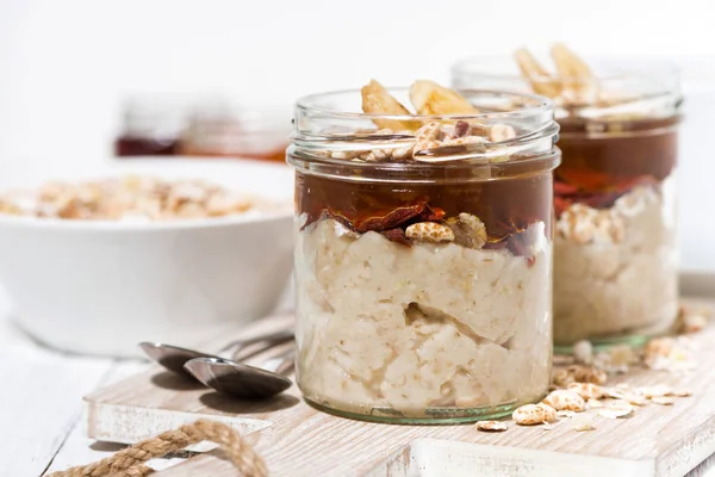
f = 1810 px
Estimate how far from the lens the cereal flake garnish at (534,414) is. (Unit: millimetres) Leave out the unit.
559
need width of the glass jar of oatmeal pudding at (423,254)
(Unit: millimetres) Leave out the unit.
78
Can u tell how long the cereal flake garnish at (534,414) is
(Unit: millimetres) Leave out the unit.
14
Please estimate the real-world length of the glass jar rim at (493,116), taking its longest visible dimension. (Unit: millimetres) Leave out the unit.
83
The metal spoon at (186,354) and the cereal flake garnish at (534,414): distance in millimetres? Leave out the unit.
121
